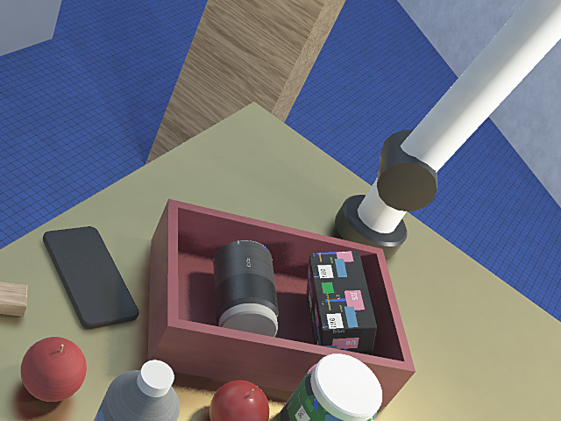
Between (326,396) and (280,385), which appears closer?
(326,396)

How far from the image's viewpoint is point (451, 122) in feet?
3.44

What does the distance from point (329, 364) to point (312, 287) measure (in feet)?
0.56

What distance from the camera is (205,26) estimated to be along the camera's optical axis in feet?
7.36

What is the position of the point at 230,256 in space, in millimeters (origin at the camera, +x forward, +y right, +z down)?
(965, -61, 56)

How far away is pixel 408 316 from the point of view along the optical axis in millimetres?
1120

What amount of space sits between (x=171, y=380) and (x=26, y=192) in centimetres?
171.7

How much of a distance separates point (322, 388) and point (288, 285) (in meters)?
0.27

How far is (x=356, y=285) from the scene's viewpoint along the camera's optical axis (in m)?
0.97

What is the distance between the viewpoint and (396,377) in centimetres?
93.9

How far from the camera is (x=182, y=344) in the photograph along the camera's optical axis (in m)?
0.86

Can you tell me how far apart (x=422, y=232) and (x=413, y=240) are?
0.109 feet

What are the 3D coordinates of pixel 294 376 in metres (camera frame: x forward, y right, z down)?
(0.919, 0.017, 0.191)

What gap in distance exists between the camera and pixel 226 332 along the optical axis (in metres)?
0.86

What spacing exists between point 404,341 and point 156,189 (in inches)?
15.54

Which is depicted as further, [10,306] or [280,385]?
[280,385]

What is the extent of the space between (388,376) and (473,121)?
13.83 inches

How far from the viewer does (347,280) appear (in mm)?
980

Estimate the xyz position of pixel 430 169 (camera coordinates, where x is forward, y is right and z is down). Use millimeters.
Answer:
(1092, 204, -55)

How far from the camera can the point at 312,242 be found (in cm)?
104.2
